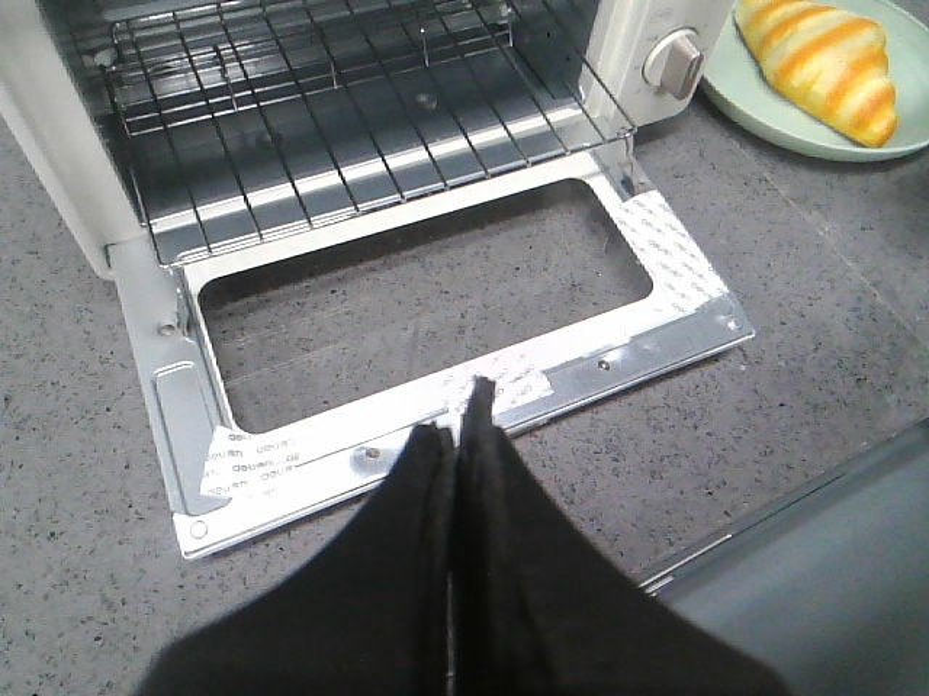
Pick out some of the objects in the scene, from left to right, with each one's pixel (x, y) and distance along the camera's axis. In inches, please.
1. white toaster oven: [315, 224]; 14.6 in
2. light green plate: [733, 80]; 20.4 in
3. yellow bread: [832, 63]; 18.8 in

